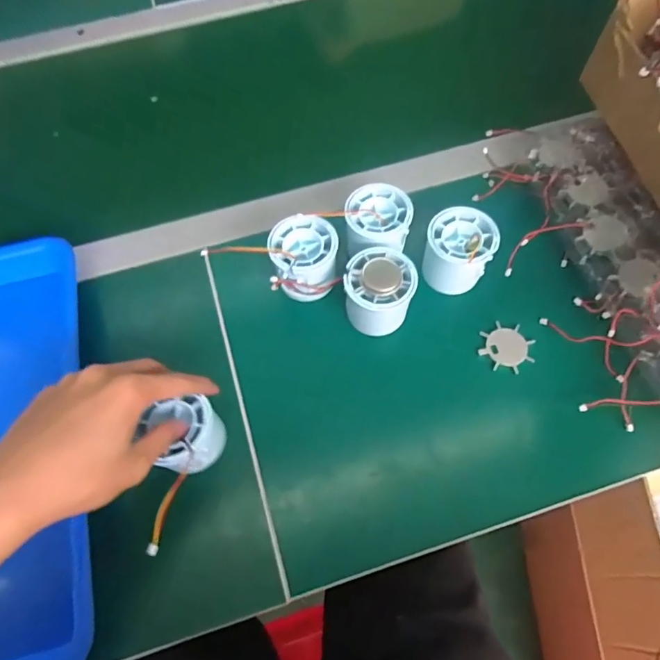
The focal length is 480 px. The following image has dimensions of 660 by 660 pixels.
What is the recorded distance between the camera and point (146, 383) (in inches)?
10.99

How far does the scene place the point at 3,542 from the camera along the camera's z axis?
22.5cm

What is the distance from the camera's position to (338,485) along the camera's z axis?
50.8 centimetres

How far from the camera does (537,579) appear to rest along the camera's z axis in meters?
0.907

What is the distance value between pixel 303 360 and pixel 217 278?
0.122 m

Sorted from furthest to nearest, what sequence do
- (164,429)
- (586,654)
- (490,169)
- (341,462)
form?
1. (586,654)
2. (341,462)
3. (490,169)
4. (164,429)

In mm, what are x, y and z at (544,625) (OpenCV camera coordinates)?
(400, 552, 892)

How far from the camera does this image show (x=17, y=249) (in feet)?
1.359

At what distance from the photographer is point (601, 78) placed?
0.411 meters

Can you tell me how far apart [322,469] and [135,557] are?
21.1 centimetres

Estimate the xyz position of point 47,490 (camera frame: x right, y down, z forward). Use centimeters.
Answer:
(-13.8, 7.9, 23.4)

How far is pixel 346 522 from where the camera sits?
50.4cm

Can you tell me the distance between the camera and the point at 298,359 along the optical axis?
49.3 centimetres

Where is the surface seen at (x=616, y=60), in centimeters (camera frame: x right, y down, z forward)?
(22.8, -21.4, 38.1)

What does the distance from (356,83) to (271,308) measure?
644mm

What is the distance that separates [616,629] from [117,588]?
0.666 m

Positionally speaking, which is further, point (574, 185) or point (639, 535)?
point (639, 535)

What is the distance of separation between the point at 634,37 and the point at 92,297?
0.485 metres

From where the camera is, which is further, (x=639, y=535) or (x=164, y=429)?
(x=639, y=535)

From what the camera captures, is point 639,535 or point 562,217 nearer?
point 562,217

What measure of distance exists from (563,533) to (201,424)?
699mm

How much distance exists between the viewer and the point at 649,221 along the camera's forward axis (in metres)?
0.394

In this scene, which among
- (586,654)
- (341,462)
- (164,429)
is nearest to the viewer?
(164,429)
